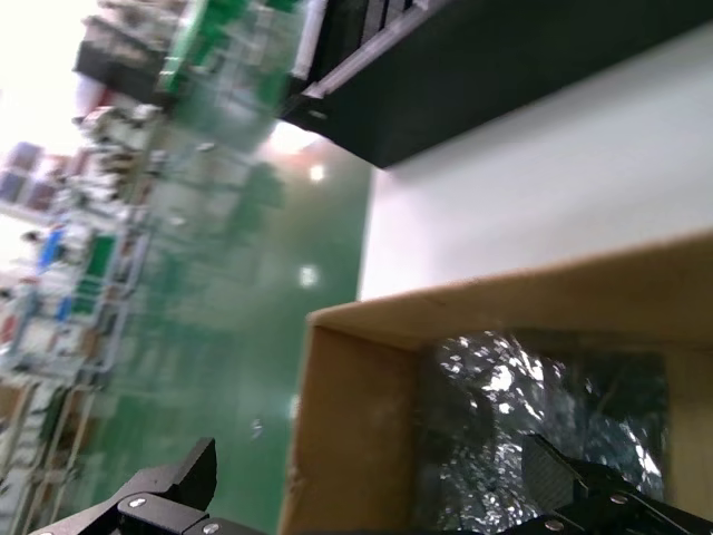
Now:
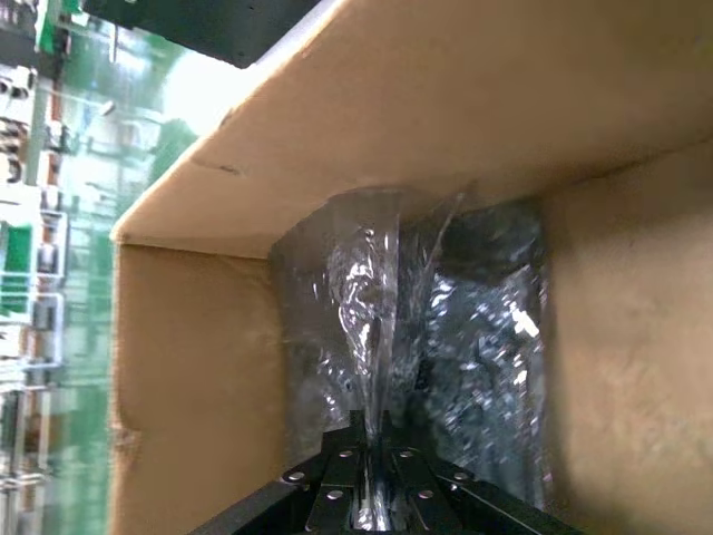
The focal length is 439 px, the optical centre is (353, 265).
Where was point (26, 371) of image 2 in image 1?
[78, 370]
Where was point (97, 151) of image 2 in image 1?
[188, 180]
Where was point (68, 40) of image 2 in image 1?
[186, 85]
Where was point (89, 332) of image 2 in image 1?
[140, 344]
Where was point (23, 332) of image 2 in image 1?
[85, 333]
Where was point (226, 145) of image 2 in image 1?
[456, 293]
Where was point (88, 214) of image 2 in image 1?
[167, 236]
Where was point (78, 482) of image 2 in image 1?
[96, 489]
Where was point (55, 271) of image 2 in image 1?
[125, 281]
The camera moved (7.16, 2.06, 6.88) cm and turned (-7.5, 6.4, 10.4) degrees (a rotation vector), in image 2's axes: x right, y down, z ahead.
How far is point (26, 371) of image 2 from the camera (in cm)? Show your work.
Same point in image 1: (78, 370)
Lens distortion: small
With the camera's turn undone = (78, 370) rotated by (7.5, -6.4, -10.4) degrees = (35, 371)
Parallax in x = 35 − 26 = 9 px, too small to triangulate
Depth ≈ 529.9 cm
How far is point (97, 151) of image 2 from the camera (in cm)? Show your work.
Same point in image 1: (188, 180)
Lens distortion: small
With the camera's turn undone = (188, 180) rotated by (7.5, -6.4, -10.4) degrees = (104, 152)
Parallax in x = 104 − 97 = 7 px, too small to triangulate
Depth ≈ 464.8 cm
